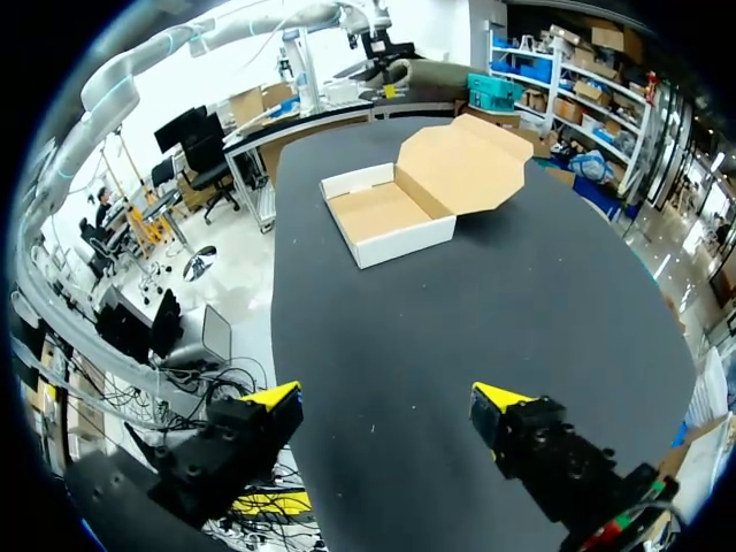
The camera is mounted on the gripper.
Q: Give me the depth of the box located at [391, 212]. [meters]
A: Approximately 0.379 m
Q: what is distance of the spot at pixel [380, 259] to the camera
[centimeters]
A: Approximately 30.9 cm
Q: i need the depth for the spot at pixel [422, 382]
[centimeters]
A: Approximately 22.4 cm
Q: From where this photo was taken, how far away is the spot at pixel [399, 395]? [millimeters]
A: Approximately 219 mm
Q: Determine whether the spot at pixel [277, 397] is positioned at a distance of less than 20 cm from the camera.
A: Yes
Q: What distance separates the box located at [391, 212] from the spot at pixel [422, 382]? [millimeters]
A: Approximately 271 mm
